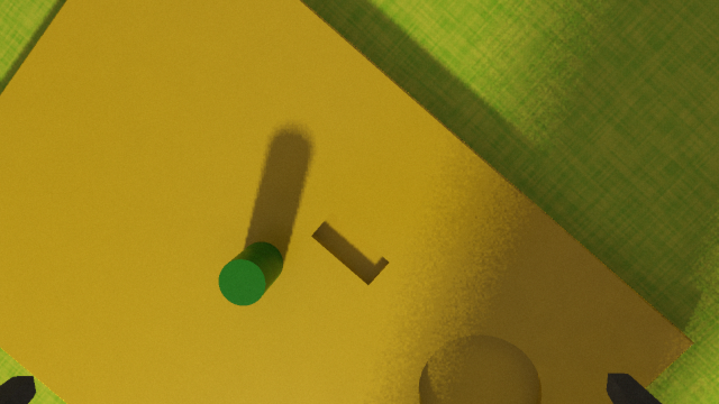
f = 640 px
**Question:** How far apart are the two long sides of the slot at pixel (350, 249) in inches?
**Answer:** 0.4 inches

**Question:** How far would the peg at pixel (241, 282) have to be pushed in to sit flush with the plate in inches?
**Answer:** 0.9 inches

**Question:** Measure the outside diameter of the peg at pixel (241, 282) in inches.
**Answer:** 0.6 inches

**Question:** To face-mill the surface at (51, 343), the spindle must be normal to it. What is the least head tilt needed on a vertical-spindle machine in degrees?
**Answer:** 0°

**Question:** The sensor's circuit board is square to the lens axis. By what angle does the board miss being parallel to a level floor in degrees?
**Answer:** 11°

